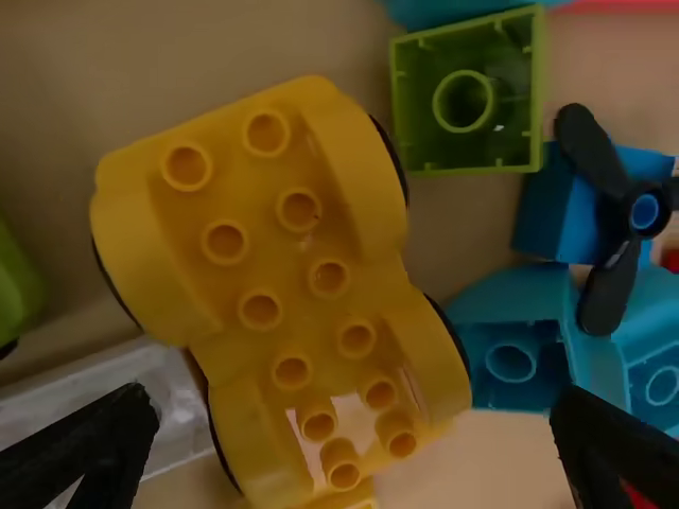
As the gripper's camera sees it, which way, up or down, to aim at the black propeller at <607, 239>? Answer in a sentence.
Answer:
I'd say up.
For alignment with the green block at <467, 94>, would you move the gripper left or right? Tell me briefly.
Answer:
Going by the photo, right.
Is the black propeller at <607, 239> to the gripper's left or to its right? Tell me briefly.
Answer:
The black propeller at <607, 239>? right.
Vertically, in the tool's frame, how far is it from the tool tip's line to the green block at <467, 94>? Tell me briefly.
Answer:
Estimate: 6.5 cm up.
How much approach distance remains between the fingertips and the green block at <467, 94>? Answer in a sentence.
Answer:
I'd say 3.3 cm.
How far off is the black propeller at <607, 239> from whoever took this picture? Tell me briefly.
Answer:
11.0 cm, roughly.
